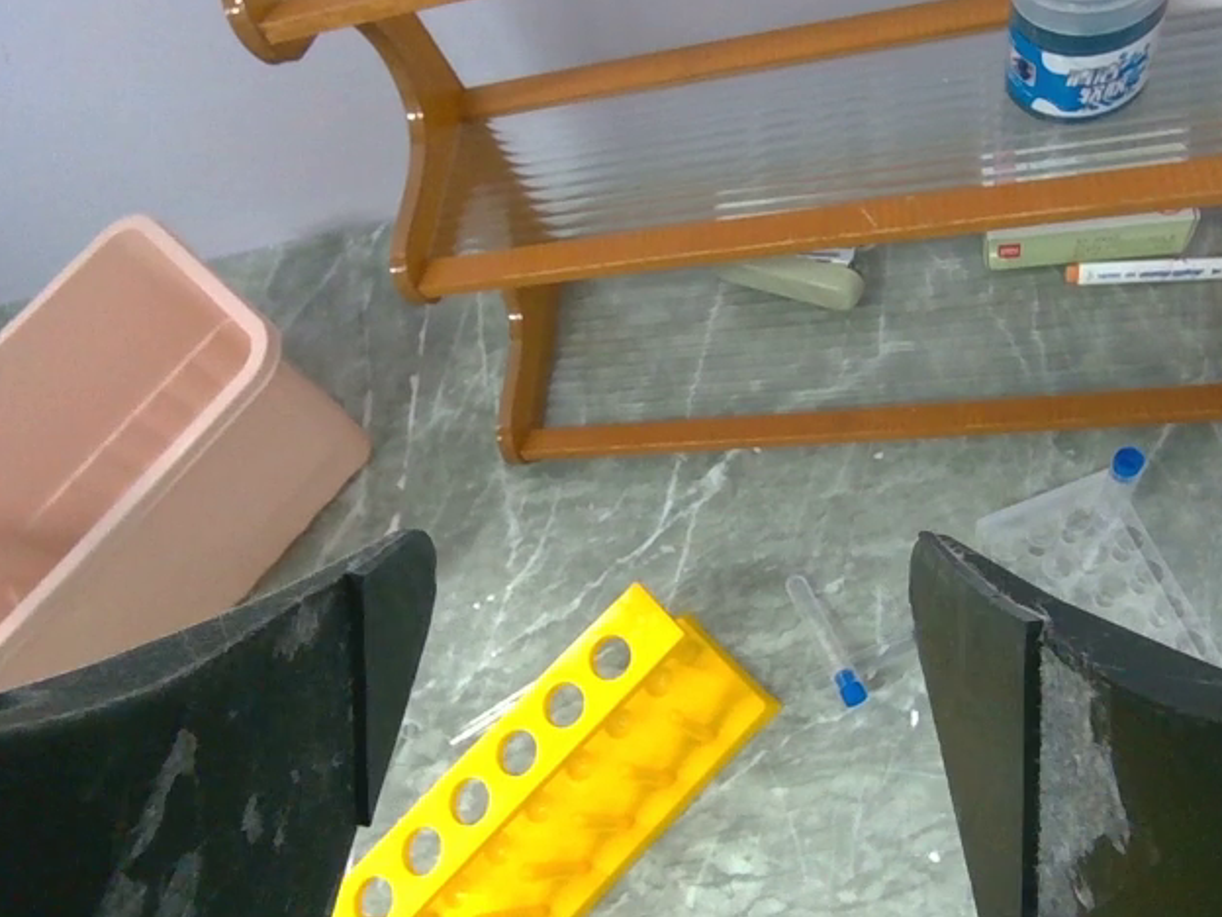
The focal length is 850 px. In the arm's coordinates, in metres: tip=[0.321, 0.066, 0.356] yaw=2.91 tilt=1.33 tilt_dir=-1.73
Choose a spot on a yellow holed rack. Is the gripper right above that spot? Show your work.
Yellow holed rack: pixel (586, 798)
Going straight down, the gripper lands at: (865, 758)
Gap right in the image ≈ -0.153 m
Gap up in the image ≈ -0.019 m
Image right, in the arm's axes = (cos(yaw), sin(yaw)) = (cos(2.91), sin(2.91)) = (-0.973, 0.230)
Image up, in the arm's axes = (-sin(yaw), cos(yaw)) = (-0.230, -0.973)
Move = gap right × image right + gap up × image up = -0.153 × (-0.973, 0.230) + (-0.019) × (-0.230, -0.973) = (0.153, -0.017) m
Target = tip + move = (0.321, 0.066) + (0.153, -0.017) = (0.474, 0.049) m
Distance to move = √(0.153² + (-0.017)²) = 0.154 m
Lined up (within 0.02 m)? 0.154 ≥ 0.02, so no
